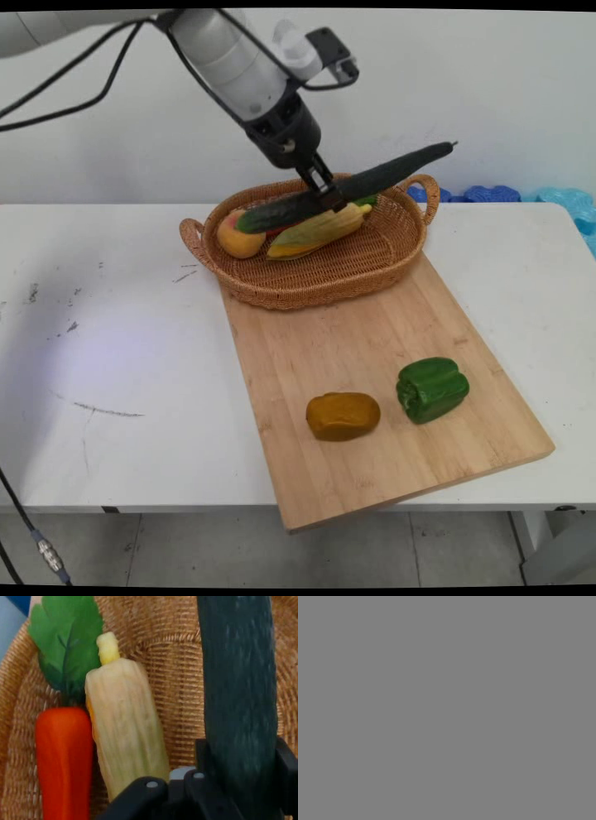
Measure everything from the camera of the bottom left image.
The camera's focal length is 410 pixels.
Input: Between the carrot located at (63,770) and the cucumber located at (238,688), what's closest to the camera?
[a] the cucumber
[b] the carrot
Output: a
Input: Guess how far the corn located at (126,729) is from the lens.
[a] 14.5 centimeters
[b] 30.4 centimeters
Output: b
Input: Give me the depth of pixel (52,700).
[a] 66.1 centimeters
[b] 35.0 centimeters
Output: b
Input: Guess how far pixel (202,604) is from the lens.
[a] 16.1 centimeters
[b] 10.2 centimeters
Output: a
